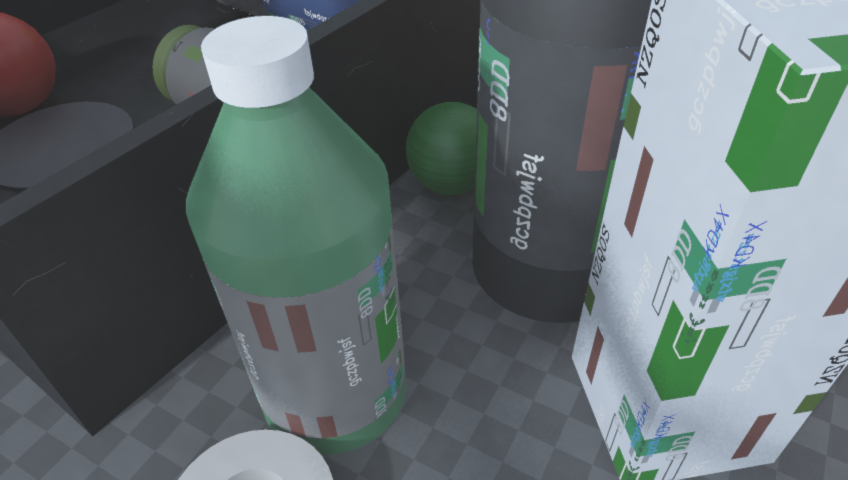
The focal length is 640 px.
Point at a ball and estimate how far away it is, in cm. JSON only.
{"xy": [444, 148], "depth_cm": 37.0}
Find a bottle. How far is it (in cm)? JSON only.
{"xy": [298, 241], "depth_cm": 19.8}
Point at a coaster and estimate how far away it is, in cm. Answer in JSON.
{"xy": [56, 140], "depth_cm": 45.4}
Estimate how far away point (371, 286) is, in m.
0.228
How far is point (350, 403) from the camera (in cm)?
26.2
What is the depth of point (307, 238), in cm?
19.8
